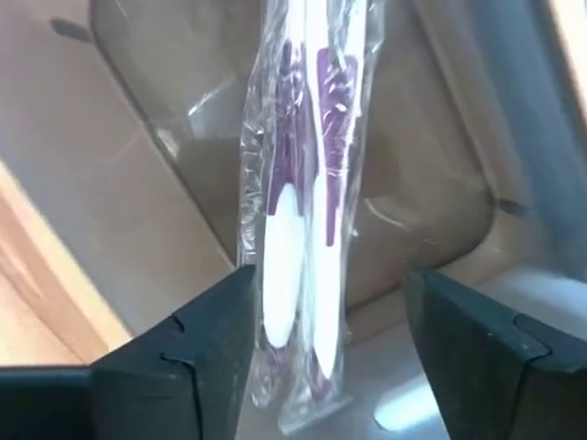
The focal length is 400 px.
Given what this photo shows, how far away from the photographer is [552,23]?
143 millimetres

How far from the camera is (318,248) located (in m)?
0.134

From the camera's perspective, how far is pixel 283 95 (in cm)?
13.7

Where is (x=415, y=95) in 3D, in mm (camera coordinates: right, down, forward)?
(52, -53, 167)

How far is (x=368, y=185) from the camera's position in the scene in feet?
0.582

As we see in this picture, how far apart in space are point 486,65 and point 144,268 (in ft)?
0.555

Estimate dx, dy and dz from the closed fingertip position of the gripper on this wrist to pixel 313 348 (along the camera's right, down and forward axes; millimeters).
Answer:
(-6, 26, 27)

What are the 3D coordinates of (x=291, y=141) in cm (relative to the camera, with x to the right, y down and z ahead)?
(-0.1, -2.7, 13.6)

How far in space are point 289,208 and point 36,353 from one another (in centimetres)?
15.1

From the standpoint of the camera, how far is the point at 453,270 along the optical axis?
0.185 m

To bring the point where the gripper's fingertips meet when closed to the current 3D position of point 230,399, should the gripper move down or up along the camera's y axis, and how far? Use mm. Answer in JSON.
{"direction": "down", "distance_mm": 18}

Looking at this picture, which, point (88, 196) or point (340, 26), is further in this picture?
point (88, 196)

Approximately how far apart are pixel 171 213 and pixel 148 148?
3.0 cm

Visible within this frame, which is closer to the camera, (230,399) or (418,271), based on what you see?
(230,399)

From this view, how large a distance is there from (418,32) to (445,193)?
0.227 ft

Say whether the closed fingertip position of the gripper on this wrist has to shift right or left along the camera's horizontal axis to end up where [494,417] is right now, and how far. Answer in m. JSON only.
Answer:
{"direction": "right", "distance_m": 0.022}

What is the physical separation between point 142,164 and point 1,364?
123 mm

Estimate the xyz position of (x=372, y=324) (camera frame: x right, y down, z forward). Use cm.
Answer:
(3.7, 4.9, 18.6)

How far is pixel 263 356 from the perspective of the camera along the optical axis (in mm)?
141

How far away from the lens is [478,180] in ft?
0.576

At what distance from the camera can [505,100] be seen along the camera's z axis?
0.154 metres

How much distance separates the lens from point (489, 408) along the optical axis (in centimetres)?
7.0

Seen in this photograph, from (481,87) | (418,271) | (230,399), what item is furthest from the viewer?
(481,87)

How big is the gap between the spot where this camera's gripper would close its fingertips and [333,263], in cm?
2.5

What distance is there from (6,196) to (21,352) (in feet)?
0.252

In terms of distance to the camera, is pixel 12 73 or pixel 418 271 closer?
pixel 418 271

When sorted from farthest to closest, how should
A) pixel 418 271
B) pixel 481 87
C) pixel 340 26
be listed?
pixel 481 87 → pixel 340 26 → pixel 418 271
